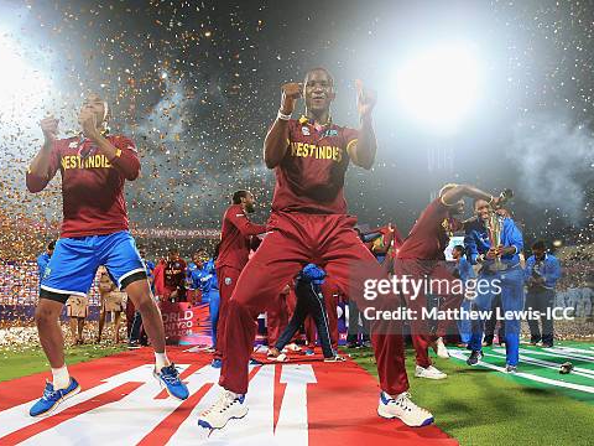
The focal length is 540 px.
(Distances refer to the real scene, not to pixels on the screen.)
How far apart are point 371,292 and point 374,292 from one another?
2 centimetres

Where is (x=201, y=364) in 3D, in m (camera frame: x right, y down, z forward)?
(-1.30, 1.92, 7.30)

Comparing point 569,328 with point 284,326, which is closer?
point 284,326

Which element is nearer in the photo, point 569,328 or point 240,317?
point 240,317

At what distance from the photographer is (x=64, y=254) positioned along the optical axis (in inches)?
165

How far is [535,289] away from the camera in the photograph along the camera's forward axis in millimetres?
10881

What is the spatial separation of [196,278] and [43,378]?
8075 millimetres

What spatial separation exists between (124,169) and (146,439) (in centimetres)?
211

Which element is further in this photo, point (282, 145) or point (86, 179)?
point (86, 179)

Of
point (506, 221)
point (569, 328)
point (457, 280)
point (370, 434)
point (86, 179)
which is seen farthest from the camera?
point (569, 328)

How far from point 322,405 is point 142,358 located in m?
4.54

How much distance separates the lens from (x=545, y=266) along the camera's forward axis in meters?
10.6

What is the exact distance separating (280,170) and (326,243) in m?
0.61

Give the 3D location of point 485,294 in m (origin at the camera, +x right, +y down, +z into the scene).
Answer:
(2.62, 0.99, 7.59)

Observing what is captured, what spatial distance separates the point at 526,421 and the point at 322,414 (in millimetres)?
1431

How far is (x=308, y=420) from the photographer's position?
3752mm

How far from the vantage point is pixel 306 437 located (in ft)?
10.6

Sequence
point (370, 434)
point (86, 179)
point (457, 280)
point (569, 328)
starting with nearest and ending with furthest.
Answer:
point (370, 434) → point (86, 179) → point (457, 280) → point (569, 328)

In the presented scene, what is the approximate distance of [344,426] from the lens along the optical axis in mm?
3562

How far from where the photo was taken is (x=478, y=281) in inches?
295

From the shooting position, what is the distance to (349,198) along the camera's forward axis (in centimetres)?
2711

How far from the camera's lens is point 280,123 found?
3.48m

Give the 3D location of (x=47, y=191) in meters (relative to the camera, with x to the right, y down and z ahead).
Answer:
(-5.55, -0.70, 11.88)
